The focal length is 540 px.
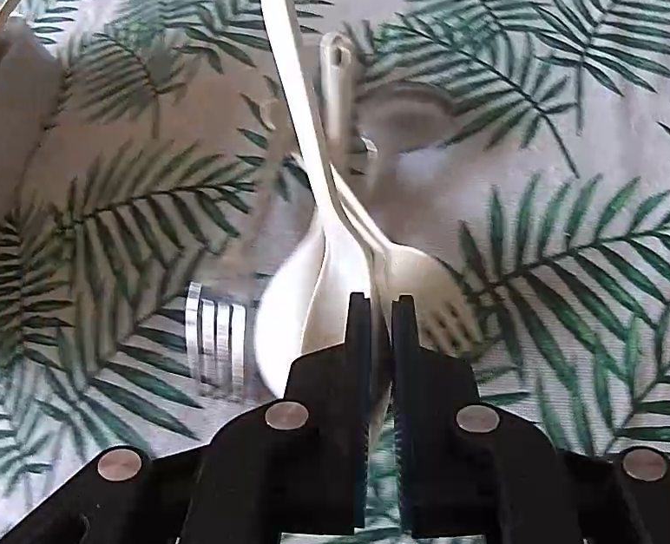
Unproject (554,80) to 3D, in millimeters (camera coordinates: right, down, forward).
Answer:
(104, -89, 228)

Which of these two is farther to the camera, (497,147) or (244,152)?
(244,152)

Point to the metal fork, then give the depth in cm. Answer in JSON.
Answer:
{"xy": [214, 333], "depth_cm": 20.6}

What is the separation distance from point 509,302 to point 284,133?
0.129m

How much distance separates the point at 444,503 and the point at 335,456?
1.8 centimetres

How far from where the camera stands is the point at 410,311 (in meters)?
0.116

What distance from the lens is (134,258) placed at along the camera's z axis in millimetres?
242

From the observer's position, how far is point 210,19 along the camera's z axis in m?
0.294

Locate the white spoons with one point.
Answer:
(315, 150)

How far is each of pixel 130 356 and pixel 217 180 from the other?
9.2 cm

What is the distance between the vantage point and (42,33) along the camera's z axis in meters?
0.340

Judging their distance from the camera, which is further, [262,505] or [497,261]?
[497,261]

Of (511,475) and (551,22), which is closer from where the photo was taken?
(511,475)

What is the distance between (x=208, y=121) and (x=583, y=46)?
197 millimetres

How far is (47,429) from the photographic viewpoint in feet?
0.722

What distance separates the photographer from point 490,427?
81 mm

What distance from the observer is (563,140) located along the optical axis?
21.6 cm

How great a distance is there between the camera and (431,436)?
82mm

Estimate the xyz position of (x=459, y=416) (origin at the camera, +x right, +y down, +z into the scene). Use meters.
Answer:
(0.020, 0.024, 0.084)
